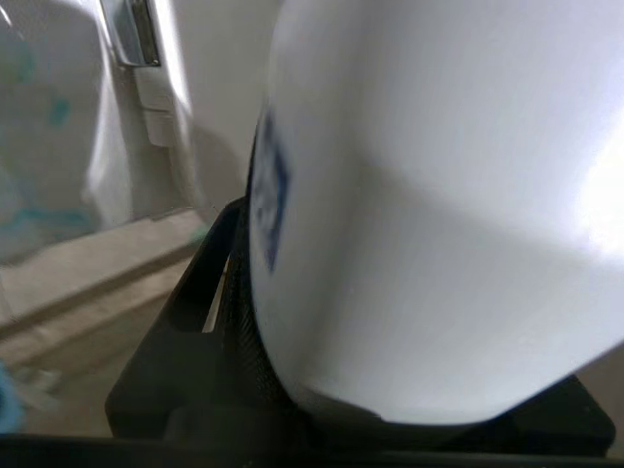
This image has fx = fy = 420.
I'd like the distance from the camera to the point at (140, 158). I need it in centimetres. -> 23.3
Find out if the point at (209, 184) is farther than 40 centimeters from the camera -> Nope
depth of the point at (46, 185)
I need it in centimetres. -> 20.6
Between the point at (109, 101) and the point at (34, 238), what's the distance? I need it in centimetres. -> 8.0
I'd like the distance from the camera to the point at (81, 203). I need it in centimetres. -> 22.0
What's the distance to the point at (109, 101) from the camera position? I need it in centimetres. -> 21.6
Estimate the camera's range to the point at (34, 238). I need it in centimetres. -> 20.8
